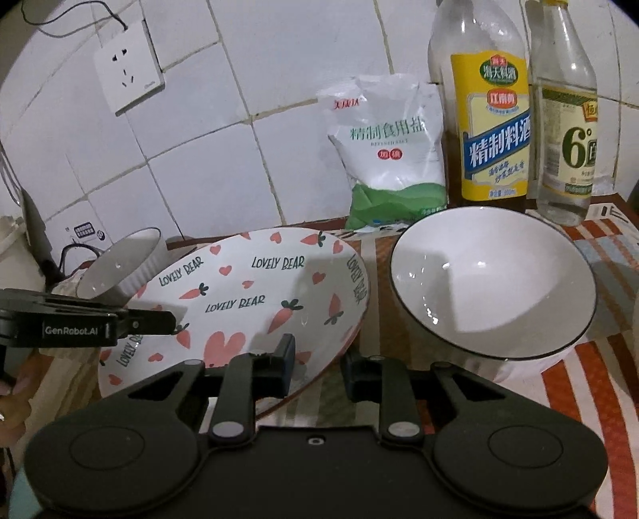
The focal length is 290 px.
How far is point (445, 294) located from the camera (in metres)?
0.222

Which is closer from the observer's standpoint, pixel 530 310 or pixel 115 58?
pixel 530 310

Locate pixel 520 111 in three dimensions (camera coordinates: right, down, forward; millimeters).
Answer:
(199, -159, 204)

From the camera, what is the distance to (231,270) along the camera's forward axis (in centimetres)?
22.8

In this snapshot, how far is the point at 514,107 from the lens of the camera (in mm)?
201

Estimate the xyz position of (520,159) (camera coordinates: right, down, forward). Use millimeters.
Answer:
(211, -121, 235)

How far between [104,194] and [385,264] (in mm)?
481

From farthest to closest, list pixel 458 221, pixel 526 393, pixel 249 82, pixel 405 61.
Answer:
pixel 249 82, pixel 405 61, pixel 458 221, pixel 526 393

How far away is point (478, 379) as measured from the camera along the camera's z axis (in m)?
0.073

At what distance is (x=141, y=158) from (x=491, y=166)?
0.454m

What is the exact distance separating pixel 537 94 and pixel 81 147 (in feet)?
2.092

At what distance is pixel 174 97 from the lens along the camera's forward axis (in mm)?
297

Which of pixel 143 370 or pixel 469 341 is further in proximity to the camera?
pixel 469 341

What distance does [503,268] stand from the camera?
0.695ft

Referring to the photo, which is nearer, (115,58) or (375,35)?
(375,35)

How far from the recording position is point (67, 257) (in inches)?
20.81

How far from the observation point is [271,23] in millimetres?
230

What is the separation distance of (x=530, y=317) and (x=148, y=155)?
1.609 ft

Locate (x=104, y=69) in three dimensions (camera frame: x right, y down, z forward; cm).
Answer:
(-29.7, -29.1, 26.0)

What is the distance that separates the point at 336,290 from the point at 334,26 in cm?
27.3

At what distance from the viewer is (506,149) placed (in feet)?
0.753

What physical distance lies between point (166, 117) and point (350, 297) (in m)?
0.346

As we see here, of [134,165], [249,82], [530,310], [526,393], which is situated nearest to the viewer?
[526,393]
